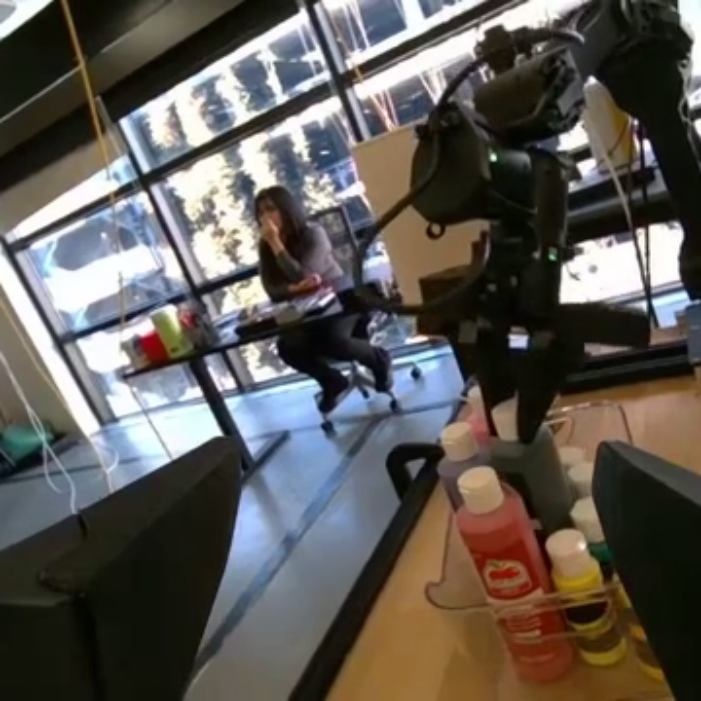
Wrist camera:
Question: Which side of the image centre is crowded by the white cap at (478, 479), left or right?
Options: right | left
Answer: right

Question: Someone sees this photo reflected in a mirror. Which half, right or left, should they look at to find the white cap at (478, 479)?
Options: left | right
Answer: left

